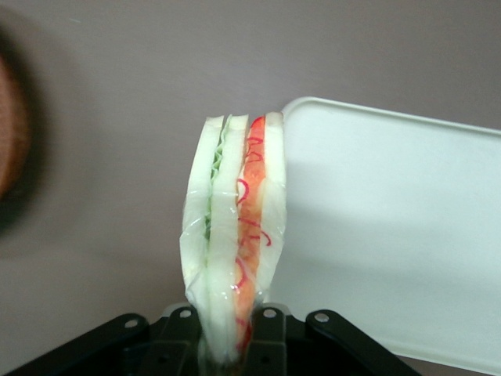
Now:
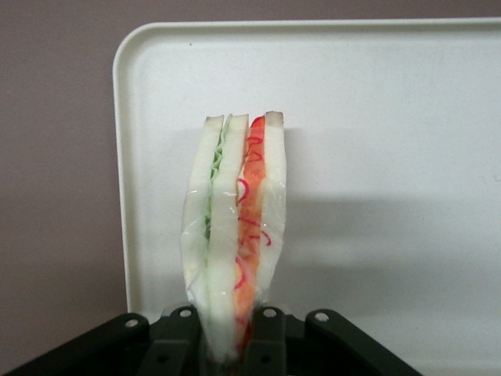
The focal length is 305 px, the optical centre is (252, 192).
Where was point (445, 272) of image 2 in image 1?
[467, 293]
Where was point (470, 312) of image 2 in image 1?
[479, 323]
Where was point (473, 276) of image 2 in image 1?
[487, 299]
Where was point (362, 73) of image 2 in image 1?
[440, 150]
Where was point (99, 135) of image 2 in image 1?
hidden
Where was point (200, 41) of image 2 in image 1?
[337, 109]
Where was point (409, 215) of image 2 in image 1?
[451, 250]
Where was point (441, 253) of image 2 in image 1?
[468, 279]
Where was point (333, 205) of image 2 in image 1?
[401, 233]
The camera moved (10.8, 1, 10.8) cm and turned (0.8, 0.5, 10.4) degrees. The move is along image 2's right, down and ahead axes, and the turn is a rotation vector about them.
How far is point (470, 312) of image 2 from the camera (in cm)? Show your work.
In image 1: (479, 323)
Lens distortion: small
With the camera's turn undone = (479, 323) rotated by (-0.8, -0.5, -10.4) degrees = (496, 284)
Parallax in y = 284 - 312 = -28 px
Pixels from centre = 284 - 192 = 92 px
Depth = (focal length * move down - pixels from centre * move ahead) / parallax = (305 * 1 - 92 * 10.8) / (-28) = (305 - 993.6) / (-28) = -688.6 / (-28) = 24.6 cm
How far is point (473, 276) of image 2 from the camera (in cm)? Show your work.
In image 1: (487, 299)
Lens distortion: small
With the camera's turn undone = (487, 299) rotated by (-0.8, -0.5, -10.4) degrees = (499, 259)
Parallax in x = 499 - 473 = 26 px
Pixels from centre = 499 - 252 = 247 px
Depth = (focal length * move right - pixels from centre * move ahead) / parallax = (305 * 10.8 - 247 * 10.8) / 26 = (3294 - 2667.6) / 26 = 626.4 / 26 = 24.1 cm
